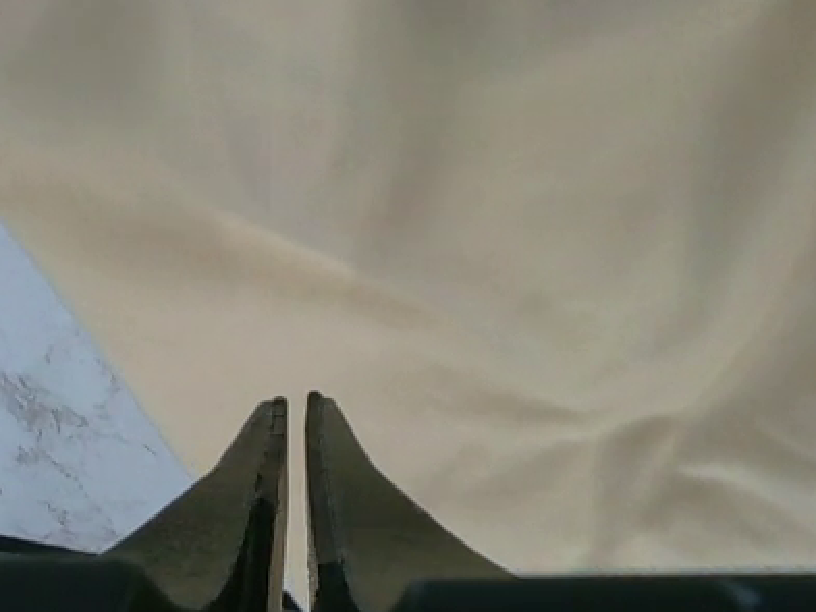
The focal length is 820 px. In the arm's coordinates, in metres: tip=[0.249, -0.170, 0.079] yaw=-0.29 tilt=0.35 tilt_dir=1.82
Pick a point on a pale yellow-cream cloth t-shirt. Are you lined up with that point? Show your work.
Pale yellow-cream cloth t-shirt: at (528, 137)
Where the gripper would land: (328, 302)
Error right in the picture ≈ 0.037 m
Error up in the picture ≈ 0.043 m
Picture right, in the arm's axes = (cos(yaw), sin(yaw)) = (cos(-0.29), sin(-0.29)) = (0.958, -0.286)
Picture up, in the arm's axes = (-sin(yaw), cos(yaw)) = (0.286, 0.958)
Move = error right · picture right + error up · picture up = 0.037 · (0.958, -0.286) + 0.043 · (0.286, 0.958) = (0.048, 0.031) m
Target = tip + move = (0.249, -0.170) + (0.048, 0.031) = (0.297, -0.139) m
Distance to move = √(0.048² + 0.031²) = 0.057 m
Lined up (within 0.02 m)? 0.057 ≥ 0.02, so no
